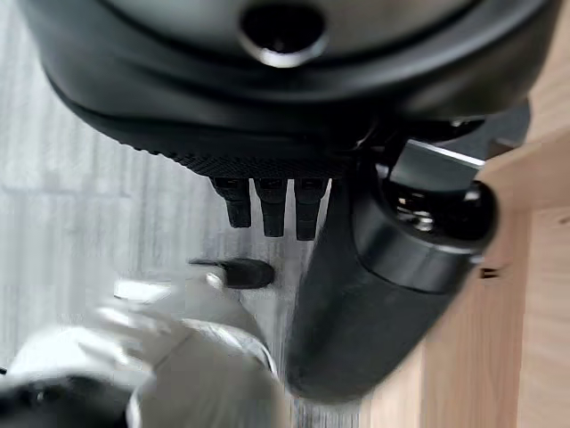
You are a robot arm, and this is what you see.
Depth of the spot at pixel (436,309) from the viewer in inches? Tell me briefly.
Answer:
Somewhere near 2.7 inches.
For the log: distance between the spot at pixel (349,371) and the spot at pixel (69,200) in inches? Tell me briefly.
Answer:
Approximately 27.3 inches.
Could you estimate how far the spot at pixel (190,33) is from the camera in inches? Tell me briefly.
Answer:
Roughly 1.7 inches from the viewpoint.
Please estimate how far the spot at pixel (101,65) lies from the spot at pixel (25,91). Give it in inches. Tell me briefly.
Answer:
Estimated: 31.1 inches.
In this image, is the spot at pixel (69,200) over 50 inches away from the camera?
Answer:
nope
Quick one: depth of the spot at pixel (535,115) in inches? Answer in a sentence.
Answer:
That's 7.7 inches.
